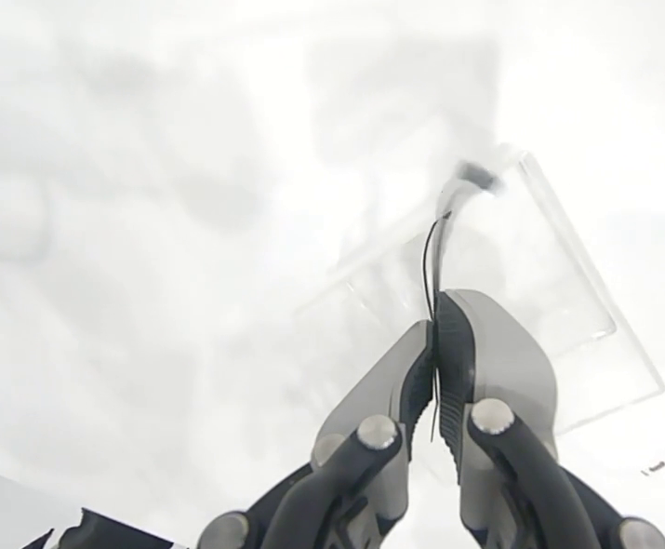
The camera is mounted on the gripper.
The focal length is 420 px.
Along the camera's viewing axis, the spot at pixel (428, 226) is 16.4 centimeters out.
The spot at pixel (551, 93) sits 13.6 centimeters from the camera.
From where the picture was taken, the spot at pixel (339, 496) is about 7.1 centimeters away.
Looking through the camera, the spot at pixel (126, 341) is about 23.2 centimeters away.
From the camera's viewpoint, the closer of the spot at pixel (606, 172) and the spot at pixel (101, 427) is the spot at pixel (606, 172).
